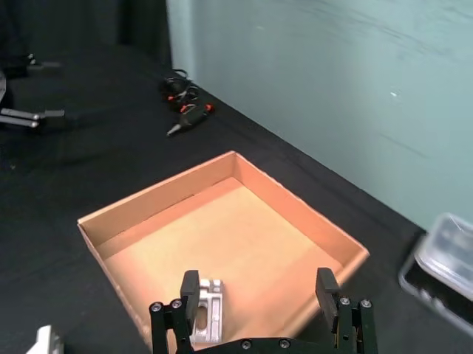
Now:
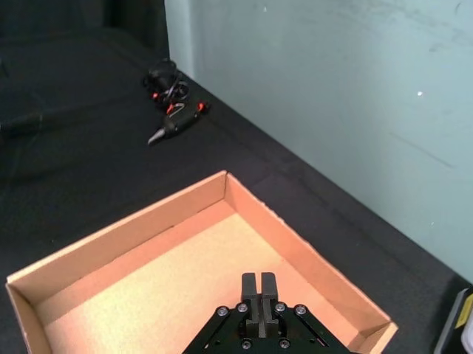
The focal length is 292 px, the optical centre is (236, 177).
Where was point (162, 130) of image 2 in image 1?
[179, 125]
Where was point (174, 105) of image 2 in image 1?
[186, 105]
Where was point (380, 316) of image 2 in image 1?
[355, 245]
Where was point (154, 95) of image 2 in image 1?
[169, 97]
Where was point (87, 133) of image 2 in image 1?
[115, 128]
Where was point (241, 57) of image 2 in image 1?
[238, 69]
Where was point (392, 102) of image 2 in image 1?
[371, 102]
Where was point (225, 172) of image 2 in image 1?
[233, 152]
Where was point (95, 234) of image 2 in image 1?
[138, 194]
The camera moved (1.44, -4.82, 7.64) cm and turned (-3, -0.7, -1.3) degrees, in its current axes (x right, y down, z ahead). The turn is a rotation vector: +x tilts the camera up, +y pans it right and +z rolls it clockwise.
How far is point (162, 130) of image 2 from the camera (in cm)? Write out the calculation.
Same point in image 1: (179, 125)
Lens distortion: small
With the camera's turn undone = (179, 125) rotated by (3, 0.7, 1.3) degrees = (183, 108)
Disparity in y = 108 − 130 = -22 px
Pixels from centre = 108 − 177 = -69 px
Depth = (focal length × move down − pixels from centre × move ahead) / disparity = (292 × (-4.82) − (-69) × 7.64) / (-22) = (-1407.44 − (-527.16)) / (-22) = -880.28 / (-22) = 40.0 cm
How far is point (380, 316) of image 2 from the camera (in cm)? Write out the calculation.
Same point in image 1: (355, 245)
Lens distortion: small
With the camera's turn undone = (355, 245) rotated by (3, 0.7, 1.3) degrees = (356, 232)
Disparity in y = 232 − 316 = -84 px
Pixels from centre = 232 − 177 = 55 px
Depth = (focal length × move down − pixels from centre × move ahead) / disparity = (292 × (-4.82) − 55 × 7.64) / (-84) = (-1407.44 − 420.2) / (-84) = -1827.64 / (-84) = 21.8 cm
